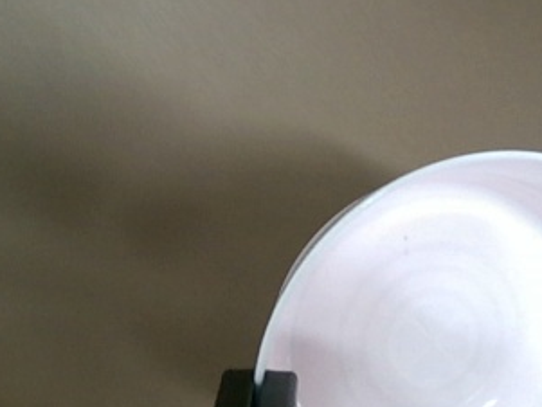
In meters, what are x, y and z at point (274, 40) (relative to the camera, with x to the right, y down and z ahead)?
(0.002, -0.068, 0.289)

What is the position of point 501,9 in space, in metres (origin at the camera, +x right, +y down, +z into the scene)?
(0.105, -0.088, 0.306)

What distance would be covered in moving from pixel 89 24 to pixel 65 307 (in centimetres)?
11.6

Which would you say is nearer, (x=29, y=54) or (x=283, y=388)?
(x=283, y=388)

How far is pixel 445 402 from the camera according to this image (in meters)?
0.215

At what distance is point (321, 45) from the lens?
294 millimetres

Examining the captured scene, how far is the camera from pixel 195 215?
29.9 centimetres

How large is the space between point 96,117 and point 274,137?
0.242 ft

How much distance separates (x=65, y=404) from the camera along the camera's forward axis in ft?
1.003

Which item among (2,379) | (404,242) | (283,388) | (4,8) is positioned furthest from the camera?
(2,379)

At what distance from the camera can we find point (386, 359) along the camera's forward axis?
213 mm

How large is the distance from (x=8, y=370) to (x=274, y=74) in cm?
16.5

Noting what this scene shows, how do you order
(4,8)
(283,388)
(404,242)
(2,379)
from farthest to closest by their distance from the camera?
(2,379)
(4,8)
(404,242)
(283,388)

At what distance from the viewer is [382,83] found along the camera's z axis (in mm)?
303

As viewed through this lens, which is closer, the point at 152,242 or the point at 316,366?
the point at 316,366

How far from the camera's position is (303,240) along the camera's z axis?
12.26 inches

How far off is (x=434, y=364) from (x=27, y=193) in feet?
0.561

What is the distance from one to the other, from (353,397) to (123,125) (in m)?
0.143

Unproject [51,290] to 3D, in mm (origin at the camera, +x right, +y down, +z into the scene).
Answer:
(-90, 35, 294)

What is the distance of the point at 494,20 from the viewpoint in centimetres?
30.7

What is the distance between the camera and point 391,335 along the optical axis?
0.212 meters

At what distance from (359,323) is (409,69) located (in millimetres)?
137

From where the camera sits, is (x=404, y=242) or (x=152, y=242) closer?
(x=404, y=242)
